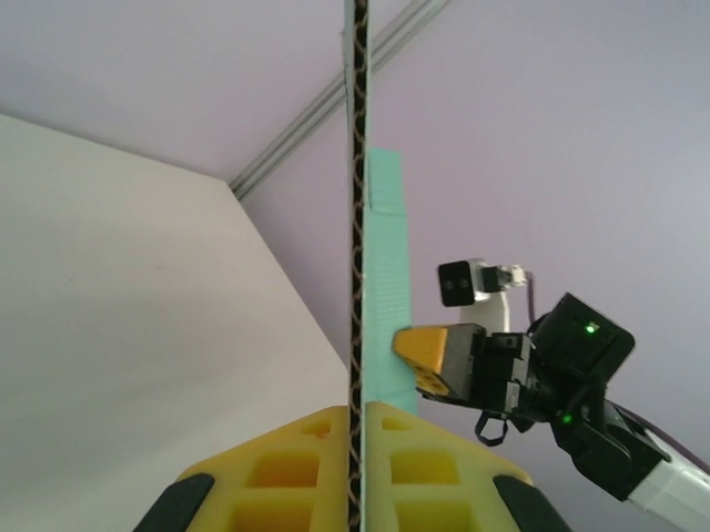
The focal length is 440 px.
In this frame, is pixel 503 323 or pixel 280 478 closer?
pixel 280 478

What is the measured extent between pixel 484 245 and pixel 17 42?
0.730 meters

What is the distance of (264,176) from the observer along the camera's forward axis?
959 millimetres

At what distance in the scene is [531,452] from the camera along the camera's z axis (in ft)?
2.593

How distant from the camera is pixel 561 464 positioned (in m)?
0.771

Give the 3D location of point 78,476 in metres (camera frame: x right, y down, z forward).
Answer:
(-0.209, 0.160, 0.329)

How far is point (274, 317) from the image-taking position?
2.334 ft

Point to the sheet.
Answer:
(383,277)

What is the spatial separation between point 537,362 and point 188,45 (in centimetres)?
58.5

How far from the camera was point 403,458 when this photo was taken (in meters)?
0.071

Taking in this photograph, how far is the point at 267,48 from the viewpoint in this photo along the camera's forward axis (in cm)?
68.5

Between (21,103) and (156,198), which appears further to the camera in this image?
(156,198)

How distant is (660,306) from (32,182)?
0.920m

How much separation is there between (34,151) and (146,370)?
0.310 metres

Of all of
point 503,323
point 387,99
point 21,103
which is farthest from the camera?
point 387,99

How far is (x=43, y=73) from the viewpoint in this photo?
0.504 meters

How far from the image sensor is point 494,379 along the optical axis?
13.05 inches

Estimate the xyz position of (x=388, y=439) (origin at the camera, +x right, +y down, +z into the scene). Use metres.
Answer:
(0.006, 0.030, 0.075)
